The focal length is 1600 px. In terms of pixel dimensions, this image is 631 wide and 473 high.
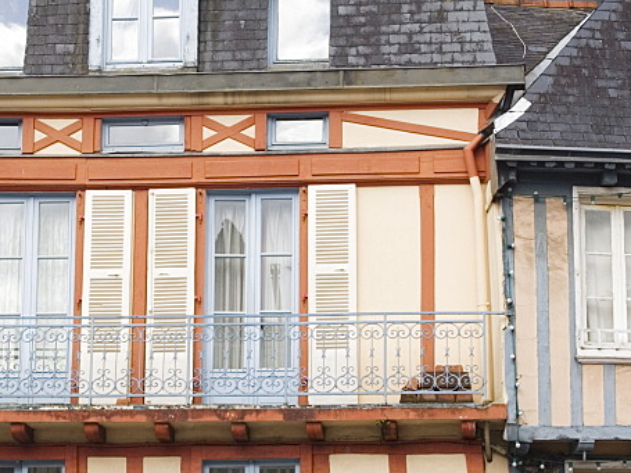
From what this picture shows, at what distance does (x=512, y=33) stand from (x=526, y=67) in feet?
2.79

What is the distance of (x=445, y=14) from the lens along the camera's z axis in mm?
13261

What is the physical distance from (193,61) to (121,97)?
680 millimetres

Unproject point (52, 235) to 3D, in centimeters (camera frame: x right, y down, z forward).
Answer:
(-215, -1, 1297)

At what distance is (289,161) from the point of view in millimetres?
12876

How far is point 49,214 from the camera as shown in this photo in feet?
42.7

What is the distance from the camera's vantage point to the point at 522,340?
12.3 meters

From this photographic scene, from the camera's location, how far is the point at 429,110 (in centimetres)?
1297

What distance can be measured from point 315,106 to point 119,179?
1691 mm

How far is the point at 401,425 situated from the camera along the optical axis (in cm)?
1218

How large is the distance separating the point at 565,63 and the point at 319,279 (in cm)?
264

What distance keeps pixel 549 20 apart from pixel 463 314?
3824 mm

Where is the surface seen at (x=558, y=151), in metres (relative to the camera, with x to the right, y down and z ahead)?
(1.87, -0.65, 12.42)

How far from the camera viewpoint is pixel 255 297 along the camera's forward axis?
1280cm

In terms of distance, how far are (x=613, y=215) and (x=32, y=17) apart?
5.07 metres

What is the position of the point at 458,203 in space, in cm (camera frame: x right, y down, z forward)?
(113, -26, 1279)

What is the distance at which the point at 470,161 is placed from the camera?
12.7 m

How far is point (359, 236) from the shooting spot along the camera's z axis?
503 inches
